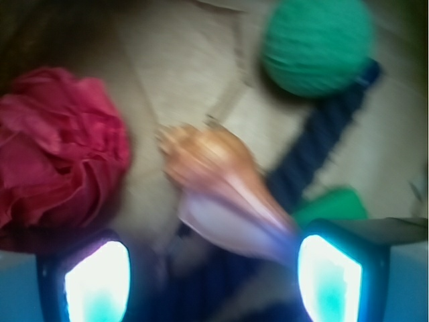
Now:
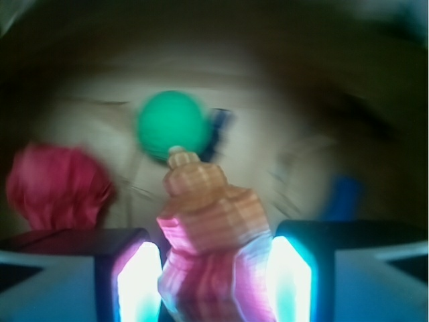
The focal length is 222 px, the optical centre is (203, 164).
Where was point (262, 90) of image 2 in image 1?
[425, 61]
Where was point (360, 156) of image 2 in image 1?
out of view
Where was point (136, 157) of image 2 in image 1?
[236, 97]
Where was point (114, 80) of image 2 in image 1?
out of view
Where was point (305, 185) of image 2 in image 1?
out of view
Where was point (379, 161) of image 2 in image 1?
out of view
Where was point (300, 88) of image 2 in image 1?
out of view
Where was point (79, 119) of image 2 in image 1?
[175, 26]
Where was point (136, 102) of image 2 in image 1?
[258, 22]
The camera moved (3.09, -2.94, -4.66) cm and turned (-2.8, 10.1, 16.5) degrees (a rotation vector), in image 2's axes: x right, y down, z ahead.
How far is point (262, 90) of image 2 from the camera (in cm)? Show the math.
Same point in image 1: (425, 61)
Lens distortion: too large to triangulate
Depth ≈ 15.1 cm
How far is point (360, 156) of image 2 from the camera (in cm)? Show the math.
Same point in image 1: out of view, so can't triangulate
Depth ≈ 16.3 cm
